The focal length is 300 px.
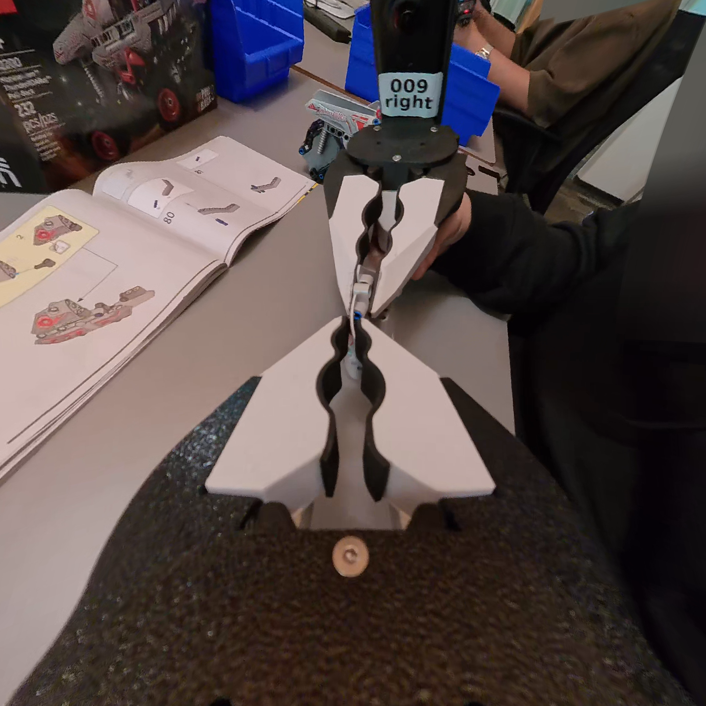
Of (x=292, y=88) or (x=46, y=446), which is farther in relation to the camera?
(x=292, y=88)

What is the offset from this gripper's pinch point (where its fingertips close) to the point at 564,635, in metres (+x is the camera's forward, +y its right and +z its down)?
(-0.111, 0.030, 0.054)

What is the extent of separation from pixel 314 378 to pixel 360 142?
19.1 cm

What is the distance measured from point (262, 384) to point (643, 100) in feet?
4.526

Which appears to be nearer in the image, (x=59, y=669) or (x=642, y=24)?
(x=59, y=669)

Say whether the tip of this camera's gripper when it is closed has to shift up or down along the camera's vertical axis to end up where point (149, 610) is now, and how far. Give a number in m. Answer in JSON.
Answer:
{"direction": "down", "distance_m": 0.053}

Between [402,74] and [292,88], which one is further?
[292,88]

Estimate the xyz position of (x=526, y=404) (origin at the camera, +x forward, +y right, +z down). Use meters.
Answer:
(0.287, 0.168, 0.050)

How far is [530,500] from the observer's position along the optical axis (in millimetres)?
62

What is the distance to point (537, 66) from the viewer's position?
837mm

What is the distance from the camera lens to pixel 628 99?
2.839 feet

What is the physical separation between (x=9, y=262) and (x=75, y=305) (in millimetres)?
53

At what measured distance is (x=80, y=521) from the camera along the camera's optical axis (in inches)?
5.76

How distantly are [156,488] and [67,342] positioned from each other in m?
0.186

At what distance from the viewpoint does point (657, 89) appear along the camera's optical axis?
2.776 feet

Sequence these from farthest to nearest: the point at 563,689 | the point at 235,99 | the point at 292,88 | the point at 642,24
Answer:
the point at 642,24 → the point at 292,88 → the point at 235,99 → the point at 563,689

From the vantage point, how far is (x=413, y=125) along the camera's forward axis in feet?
0.688

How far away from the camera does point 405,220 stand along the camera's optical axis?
0.558 feet

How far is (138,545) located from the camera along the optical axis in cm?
5.5

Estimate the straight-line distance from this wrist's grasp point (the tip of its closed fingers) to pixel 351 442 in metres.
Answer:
0.095

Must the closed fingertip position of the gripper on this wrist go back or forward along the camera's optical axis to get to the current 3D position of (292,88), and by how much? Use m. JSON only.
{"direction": "forward", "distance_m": 0.357}

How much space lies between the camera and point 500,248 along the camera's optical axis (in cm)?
29.4

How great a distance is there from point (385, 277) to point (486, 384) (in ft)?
0.575

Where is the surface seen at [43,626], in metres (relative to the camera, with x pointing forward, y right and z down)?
(0.125, -0.131, 0.116)

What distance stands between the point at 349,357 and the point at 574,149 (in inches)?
47.13

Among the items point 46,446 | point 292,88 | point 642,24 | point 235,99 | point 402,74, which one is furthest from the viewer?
point 642,24

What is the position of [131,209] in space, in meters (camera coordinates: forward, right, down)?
(0.251, -0.188, -0.122)
